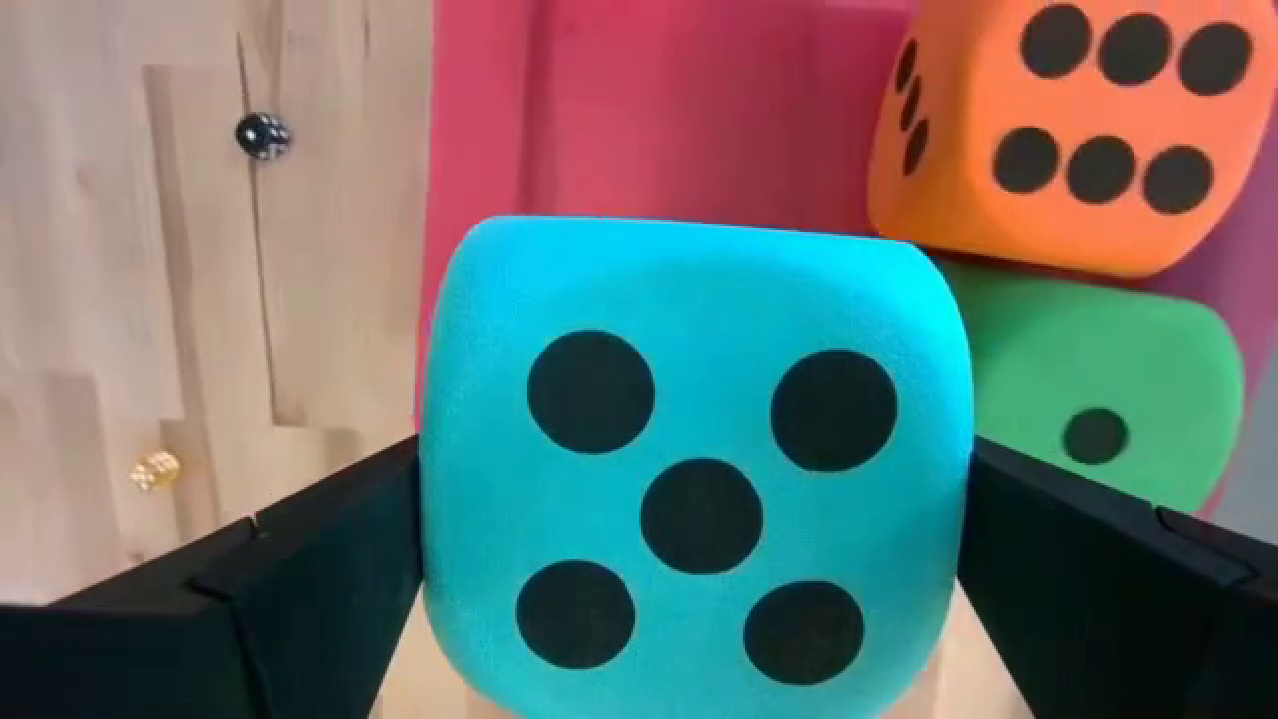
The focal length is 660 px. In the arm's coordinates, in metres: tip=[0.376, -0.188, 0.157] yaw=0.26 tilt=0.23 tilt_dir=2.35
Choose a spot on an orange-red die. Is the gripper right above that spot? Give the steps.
Orange-red die: pixel (1075, 110)
Spot straight below the gripper: (698, 467)
Offset right in the picture ≈ 0.093 m
Offset up in the picture ≈ 0.070 m
Picture right, in the arm's axes = (cos(yaw), sin(yaw)) = (cos(0.26), sin(0.26)) = (0.966, 0.257)
Picture up, in the arm's axes = (-sin(yaw), cos(yaw)) = (-0.257, 0.966)
Move = offset right * picture right + offset up * picture up = 0.093 * (0.966, 0.257) + 0.070 * (-0.257, 0.966) = (0.072, 0.092) m
New position = tip + move = (0.376, -0.188) + (0.072, 0.092) = (0.448, -0.096) m
Distance to move = sqrt(0.072^2 + 0.092^2) = 0.117 m
Lined up (within 0.02 m)? 0.117 >= 0.02, so no
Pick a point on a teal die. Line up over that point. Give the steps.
Teal die: pixel (699, 412)
Spot straight below the gripper: (698, 467)
Offset right in the picture ≈ 0.001 m
Offset up in the picture ≈ 0.014 m
Picture right, in the arm's axes = (cos(yaw), sin(yaw)) = (cos(0.26), sin(0.26)) = (0.966, 0.257)
Picture up, in the arm's axes = (-sin(yaw), cos(yaw)) = (-0.257, 0.966)
Move = offset right * picture right + offset up * picture up = 0.001 * (0.966, 0.257) + 0.014 * (-0.257, 0.966) = (-0.003, 0.014) m
New position = tip + move = (0.376, -0.188) + (-0.003, 0.014) = (0.373, -0.174) m
Distance to move = sqrt((-0.003)^2 + 0.014^2) = 0.014 m
Already lined up (within 0.02 m)? 0.014 < 0.02, so yes
